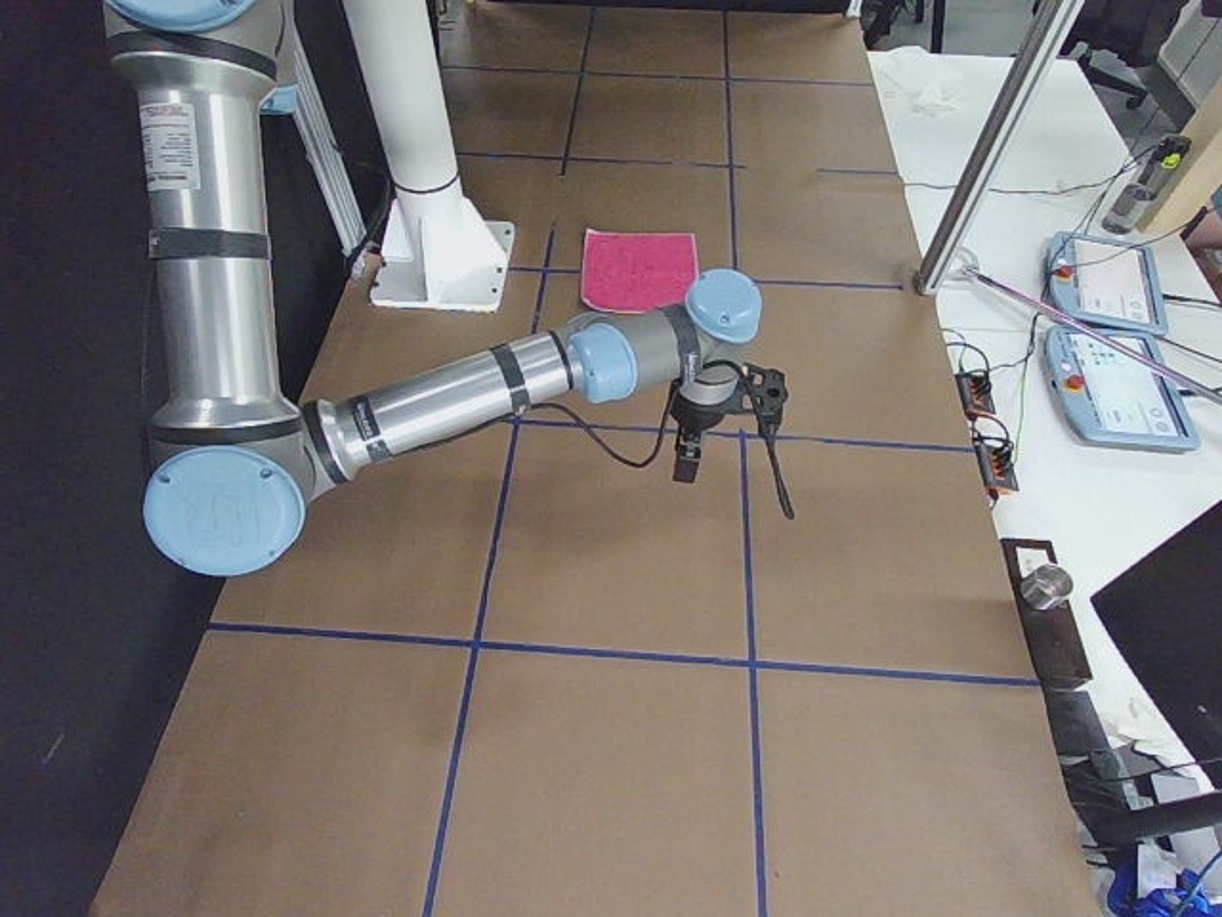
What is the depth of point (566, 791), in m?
0.912
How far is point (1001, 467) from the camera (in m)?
1.273
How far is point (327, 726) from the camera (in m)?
0.956
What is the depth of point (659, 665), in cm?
100.1
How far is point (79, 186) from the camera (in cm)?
81.8
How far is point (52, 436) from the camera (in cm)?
82.0
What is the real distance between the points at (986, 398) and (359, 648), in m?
1.214
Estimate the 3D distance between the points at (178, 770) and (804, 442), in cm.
104.8
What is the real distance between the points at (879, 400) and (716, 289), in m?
0.703
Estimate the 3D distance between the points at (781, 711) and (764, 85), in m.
1.652
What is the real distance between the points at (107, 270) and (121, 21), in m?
0.462
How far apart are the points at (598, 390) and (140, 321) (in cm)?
67.9
